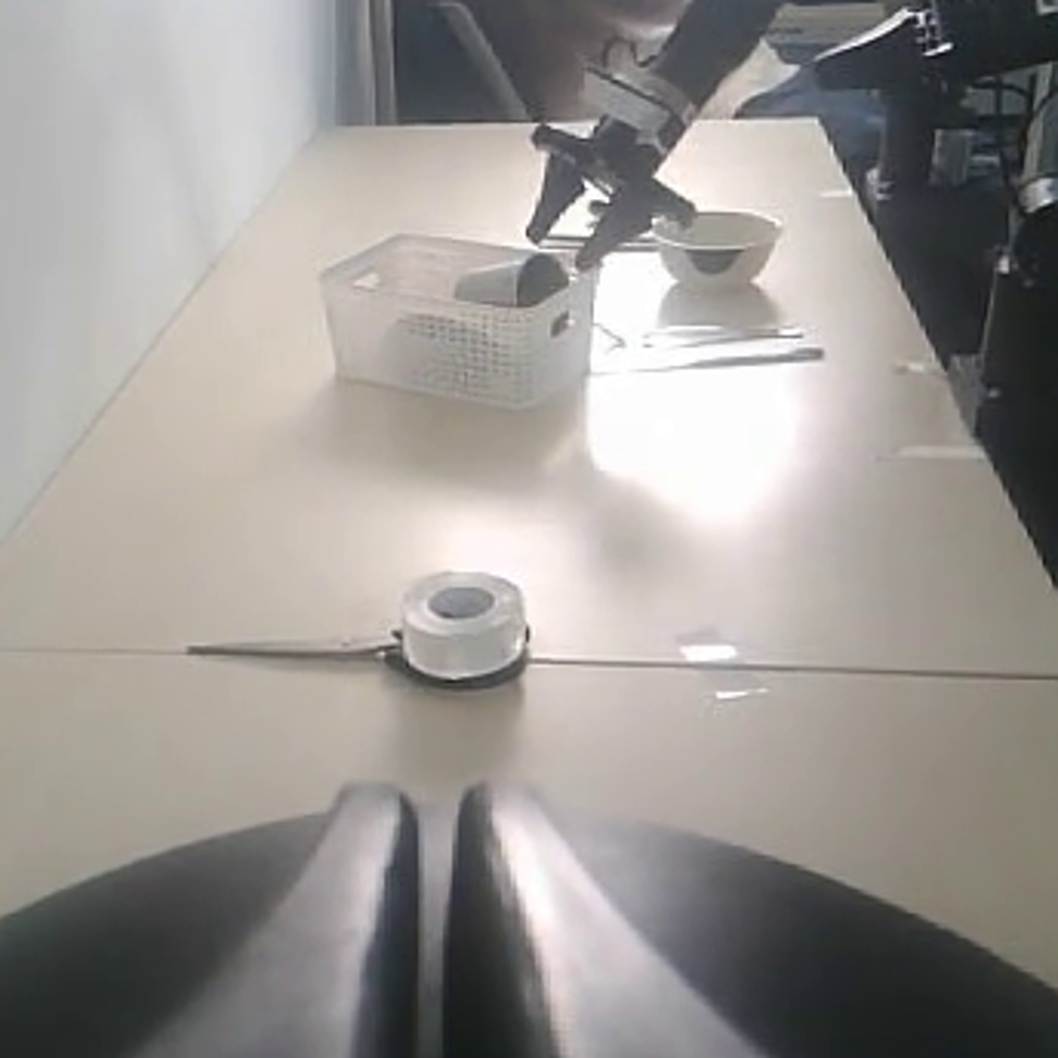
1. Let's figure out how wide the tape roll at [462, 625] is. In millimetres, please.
66
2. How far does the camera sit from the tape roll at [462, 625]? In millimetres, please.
788
